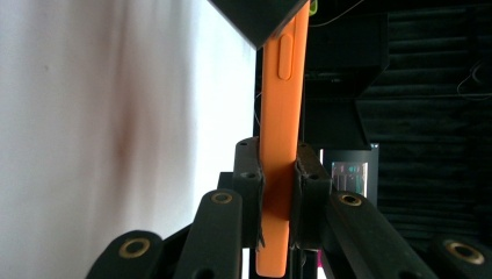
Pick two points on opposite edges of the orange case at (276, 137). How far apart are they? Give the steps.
True span: about 1.3 cm
Edges: (259, 136), (298, 140)
Span in the image = sqrt((298 - 259)^2 + (140 - 136)^2) = 39 px
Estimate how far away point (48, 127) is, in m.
0.090
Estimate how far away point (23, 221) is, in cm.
8.2
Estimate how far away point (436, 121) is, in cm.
176.9
